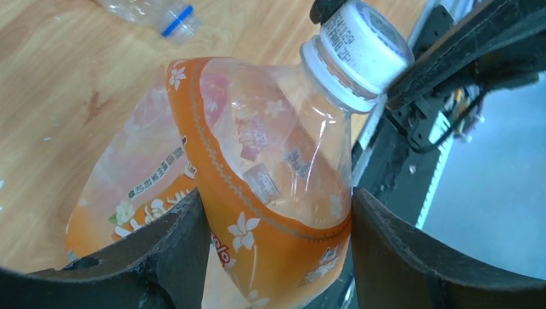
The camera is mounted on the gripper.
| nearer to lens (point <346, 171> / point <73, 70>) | point <346, 171> |
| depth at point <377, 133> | 39.9 centimetres |
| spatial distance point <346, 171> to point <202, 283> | 6.1 centimetres |
